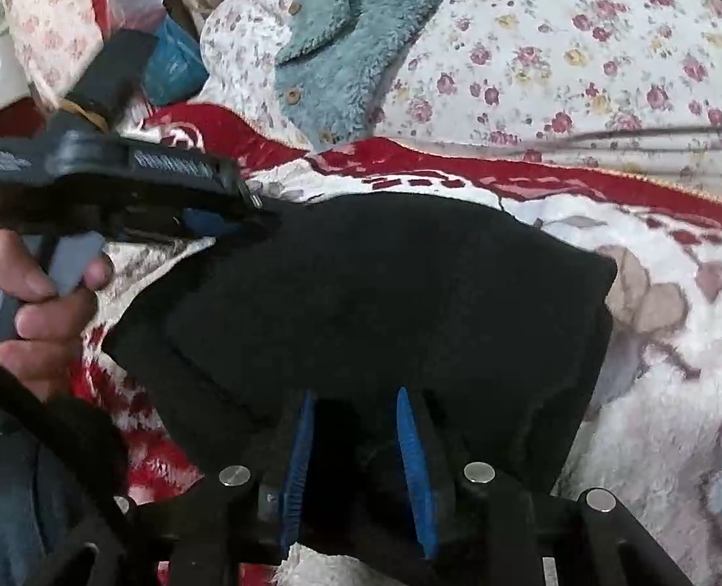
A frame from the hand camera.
| true distance the black fleece pants at pixel 364,291 to the point at 292,501 | 3.6 in |
| depth difference (the black fleece pants at pixel 364,291 farther than the point at 292,501) | 3.1 in |
| the point at 502,374–the point at 404,287 distance | 2.0 in |
| depth at the point at 404,287 | 5.9 in |
| the point at 99,36-the point at 391,131 closer to camera | the point at 391,131 |
| the point at 502,374 camera depth | 4.7 in |
